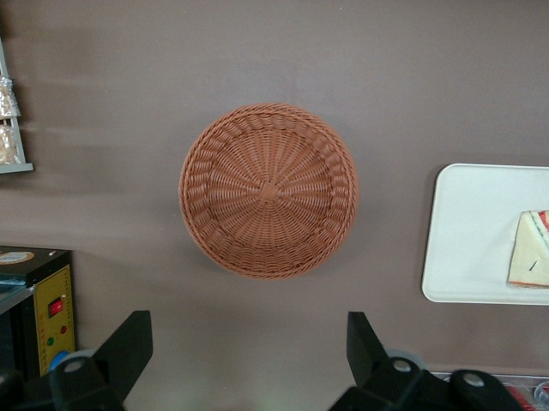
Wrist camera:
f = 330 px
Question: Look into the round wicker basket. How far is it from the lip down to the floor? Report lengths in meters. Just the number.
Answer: 0.05

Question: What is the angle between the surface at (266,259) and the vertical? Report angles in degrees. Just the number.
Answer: 42

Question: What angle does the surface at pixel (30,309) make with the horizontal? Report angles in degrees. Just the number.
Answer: 85

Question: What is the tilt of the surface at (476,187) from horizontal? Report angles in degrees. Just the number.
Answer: 1

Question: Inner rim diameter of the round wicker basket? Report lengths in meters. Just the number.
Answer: 0.27

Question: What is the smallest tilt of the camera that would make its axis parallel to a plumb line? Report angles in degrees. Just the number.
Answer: 11

